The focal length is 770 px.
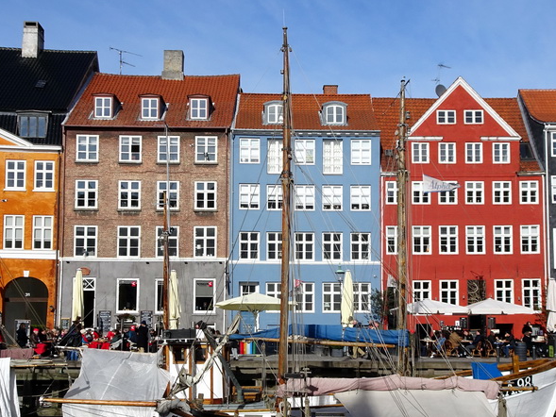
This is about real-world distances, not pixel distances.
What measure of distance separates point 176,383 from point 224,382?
6.13 feet

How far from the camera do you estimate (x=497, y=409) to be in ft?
74.7

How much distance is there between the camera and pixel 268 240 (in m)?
42.7

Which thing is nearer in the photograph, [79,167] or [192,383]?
[192,383]

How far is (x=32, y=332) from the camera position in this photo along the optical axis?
38.3m

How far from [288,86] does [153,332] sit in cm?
1630

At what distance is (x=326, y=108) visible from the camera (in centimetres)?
4451

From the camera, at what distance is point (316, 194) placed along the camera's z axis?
4379cm

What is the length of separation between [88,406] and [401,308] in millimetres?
10998

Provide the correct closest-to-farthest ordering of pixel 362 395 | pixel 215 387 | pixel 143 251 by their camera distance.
pixel 362 395
pixel 215 387
pixel 143 251

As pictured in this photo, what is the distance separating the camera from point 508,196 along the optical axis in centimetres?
4334

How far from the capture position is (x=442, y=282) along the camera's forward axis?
4263cm

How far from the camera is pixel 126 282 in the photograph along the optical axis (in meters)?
41.7

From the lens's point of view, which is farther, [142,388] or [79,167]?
[79,167]

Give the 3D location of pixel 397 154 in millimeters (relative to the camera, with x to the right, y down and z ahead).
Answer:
(4058, -1826, 26092)

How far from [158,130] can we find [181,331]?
64.7 feet

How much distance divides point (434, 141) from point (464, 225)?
198 inches

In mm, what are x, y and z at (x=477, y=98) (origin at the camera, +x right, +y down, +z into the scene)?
(11313, -6220, 43993)

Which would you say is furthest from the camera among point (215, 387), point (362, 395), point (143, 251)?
point (143, 251)

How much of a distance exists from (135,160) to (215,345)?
2017 cm

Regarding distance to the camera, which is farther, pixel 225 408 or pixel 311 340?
pixel 311 340

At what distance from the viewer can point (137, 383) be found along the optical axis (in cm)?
2496

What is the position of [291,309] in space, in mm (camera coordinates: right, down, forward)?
(647, 4969, 37238)
